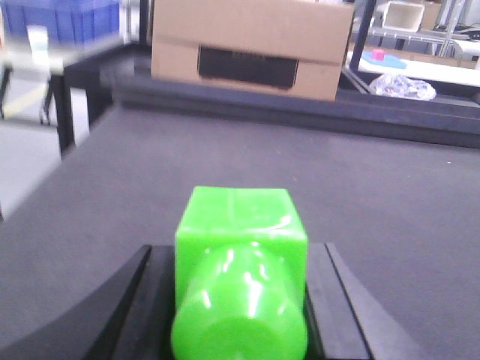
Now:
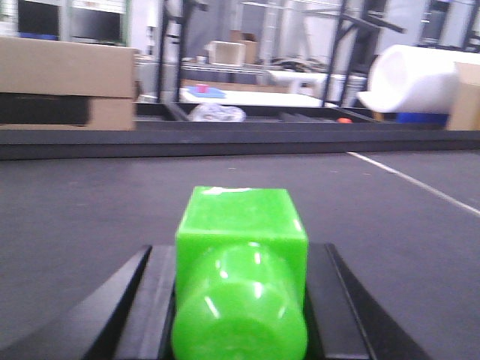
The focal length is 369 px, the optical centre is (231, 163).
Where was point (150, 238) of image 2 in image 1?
[368, 223]
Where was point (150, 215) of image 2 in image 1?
[362, 197]
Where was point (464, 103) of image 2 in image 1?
out of view
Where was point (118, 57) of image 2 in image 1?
[335, 20]
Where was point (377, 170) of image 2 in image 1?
out of view
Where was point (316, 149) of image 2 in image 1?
out of view
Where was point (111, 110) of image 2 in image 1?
[315, 77]
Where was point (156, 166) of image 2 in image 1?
[353, 141]
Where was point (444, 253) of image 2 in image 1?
out of view
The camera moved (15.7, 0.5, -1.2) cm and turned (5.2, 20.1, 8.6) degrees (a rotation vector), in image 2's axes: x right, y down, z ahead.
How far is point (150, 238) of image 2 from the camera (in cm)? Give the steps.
Same point in image 1: (368, 223)
Lens distortion: small
Corrected for the turn = (368, 223) rotated by (-5.2, -20.1, -8.6) degrees = (244, 242)
Parallax in x = 244 - 150 = 94 px
Pixels from centre = 244 - 231 = 13 px
Depth = (focal length · move right - pixels from centre · move ahead) / parallax = (369 · 15.7 - 13 · (-1.2)) / 94 = (5793.3 - (-15.6)) / 94 = 5808.9 / 94 = 61.8 cm
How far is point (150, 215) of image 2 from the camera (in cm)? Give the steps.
Same point in image 1: (362, 197)
Lens distortion: small
Corrected for the turn = (362, 197) rotated by (-5.2, -20.1, -8.6) degrees = (234, 219)
Parallax in x = 234 - 150 = 84 px
Pixels from centre = 234 - 231 = 3 px
Depth = (focal length · move right - pixels from centre · move ahead) / parallax = (369 · 15.7 - 3 · (-1.2)) / 84 = (5793.3 - (-3.6)) / 84 = 5796.9 / 84 = 69.0 cm
